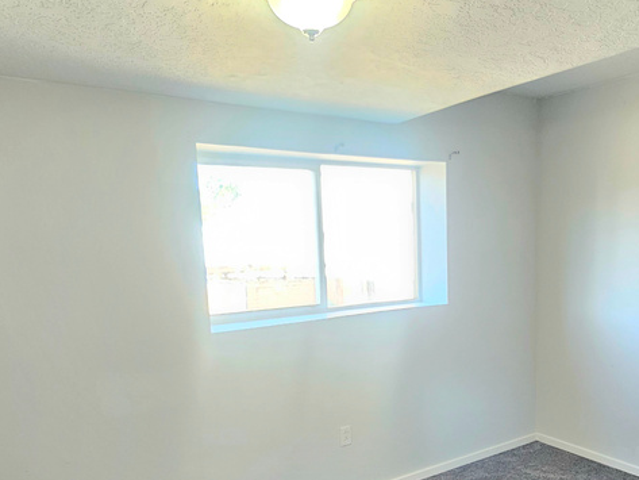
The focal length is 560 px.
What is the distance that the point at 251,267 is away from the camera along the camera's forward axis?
9.89 ft

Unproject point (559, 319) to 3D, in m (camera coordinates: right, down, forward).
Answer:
(1.62, 0.53, 3.48)

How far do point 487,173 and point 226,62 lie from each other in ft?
6.14

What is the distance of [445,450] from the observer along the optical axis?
3306mm

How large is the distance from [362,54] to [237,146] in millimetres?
952

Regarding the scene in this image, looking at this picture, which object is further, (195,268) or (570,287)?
(570,287)

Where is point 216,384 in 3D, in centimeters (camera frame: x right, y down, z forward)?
(-46, 71, 273)

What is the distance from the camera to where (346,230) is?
3335 millimetres

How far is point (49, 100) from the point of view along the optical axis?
2517 millimetres

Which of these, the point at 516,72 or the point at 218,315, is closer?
the point at 516,72

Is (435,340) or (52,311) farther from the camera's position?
(435,340)

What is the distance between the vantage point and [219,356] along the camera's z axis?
2742mm

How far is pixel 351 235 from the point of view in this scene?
3350 mm

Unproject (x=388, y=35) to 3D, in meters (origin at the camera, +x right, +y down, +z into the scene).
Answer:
(0.24, -0.63, 1.89)

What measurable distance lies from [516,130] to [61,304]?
2.73 meters

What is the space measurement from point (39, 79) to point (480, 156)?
7.40 ft

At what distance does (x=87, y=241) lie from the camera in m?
2.54

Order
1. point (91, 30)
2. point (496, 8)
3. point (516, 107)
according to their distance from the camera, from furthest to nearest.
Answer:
point (516, 107)
point (91, 30)
point (496, 8)

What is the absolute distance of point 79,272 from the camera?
2.52 metres

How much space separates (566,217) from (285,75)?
2078 mm

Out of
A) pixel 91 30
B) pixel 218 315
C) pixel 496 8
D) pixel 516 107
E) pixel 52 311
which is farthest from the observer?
pixel 516 107

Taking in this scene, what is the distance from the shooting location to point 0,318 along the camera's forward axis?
7.85ft

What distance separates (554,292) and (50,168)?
285 cm
